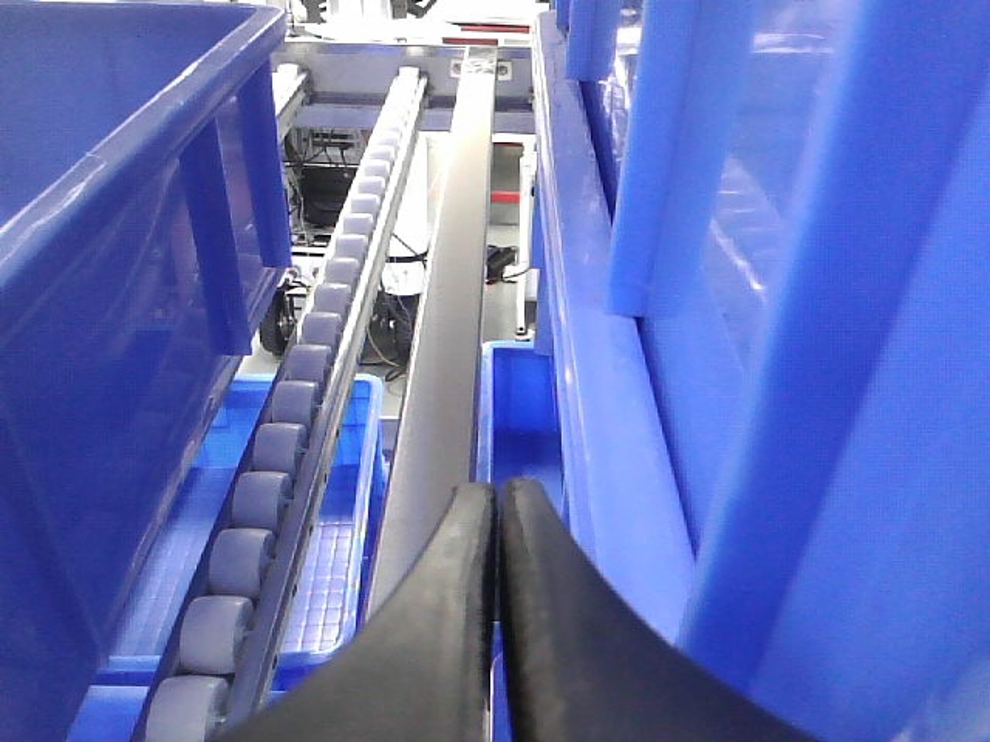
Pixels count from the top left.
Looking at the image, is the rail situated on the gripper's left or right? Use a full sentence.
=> To reach the rail, the hand has to go left.
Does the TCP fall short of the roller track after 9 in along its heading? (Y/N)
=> Y.
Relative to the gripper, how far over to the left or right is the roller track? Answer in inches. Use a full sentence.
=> The sideways correction needed to align the end effector with the roller track is 4.3 in to the left.
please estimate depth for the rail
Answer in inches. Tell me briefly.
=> The rail lies at roughly 20.2 in from the camera.
